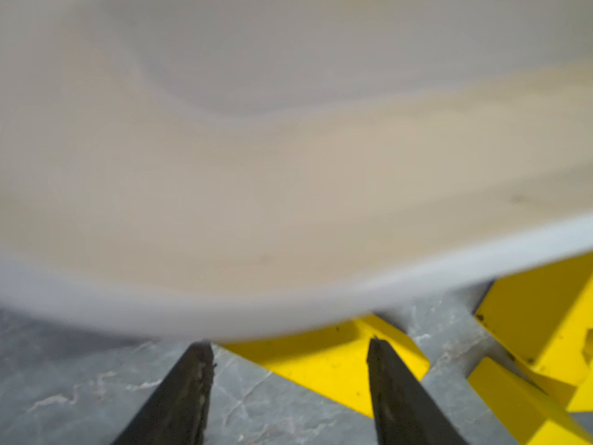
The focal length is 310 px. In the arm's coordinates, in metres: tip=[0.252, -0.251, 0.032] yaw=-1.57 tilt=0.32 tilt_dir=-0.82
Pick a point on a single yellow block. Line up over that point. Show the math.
Single yellow block: at (318, 366)
Where the gripper would land: (275, 332)
Error right in the image ≈ 0.015 m
Error up in the image ≈ -0.014 m
Image right, in the arm's axes = (cos(yaw), sin(yaw)) = (cos(-1.57), sin(-1.57)) = (0.001, -1.000)
Image up, in the arm's axes = (-sin(yaw), cos(yaw)) = (1.000, 0.001)
Move = error right × image right + error up × image up = 0.015 × (0.001, -1.000) + (-0.014) × (1.000, 0.001) = (-0.014, -0.015) m
New position = tip + move = (0.252, -0.251) + (-0.014, -0.015) = (0.238, -0.266) m
Distance to move = √((-0.014)² + (-0.015)²) = 0.021 m
Lined up to begin with (within 0.02 m)? 0.021 ≥ 0.02, so no
